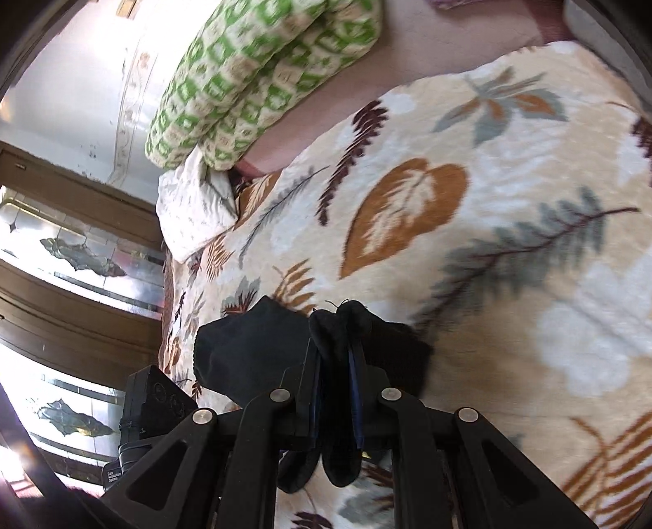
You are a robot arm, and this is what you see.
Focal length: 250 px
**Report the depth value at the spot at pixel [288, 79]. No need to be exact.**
approximately 28 centimeters

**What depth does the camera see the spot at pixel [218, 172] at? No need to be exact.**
approximately 56 centimeters

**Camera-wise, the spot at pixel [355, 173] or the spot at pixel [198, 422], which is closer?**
the spot at pixel [198, 422]

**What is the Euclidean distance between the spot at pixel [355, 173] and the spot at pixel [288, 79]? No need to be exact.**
approximately 17 centimeters

